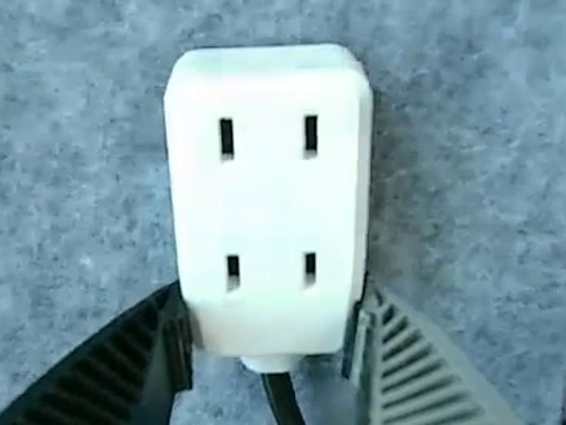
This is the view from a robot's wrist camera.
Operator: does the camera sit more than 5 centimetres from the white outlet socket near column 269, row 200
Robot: yes
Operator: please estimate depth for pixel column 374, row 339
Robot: It's about 11.3 centimetres away.
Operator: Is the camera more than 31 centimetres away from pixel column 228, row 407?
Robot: no
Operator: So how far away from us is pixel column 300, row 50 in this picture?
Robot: The camera is 11.4 centimetres from pixel column 300, row 50.
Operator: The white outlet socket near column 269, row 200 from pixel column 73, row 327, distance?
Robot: About 5.6 centimetres, straight-line.
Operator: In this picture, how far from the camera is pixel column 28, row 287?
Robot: Estimated at 13.6 centimetres.
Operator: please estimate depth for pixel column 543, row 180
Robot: Depth: 12.9 centimetres.
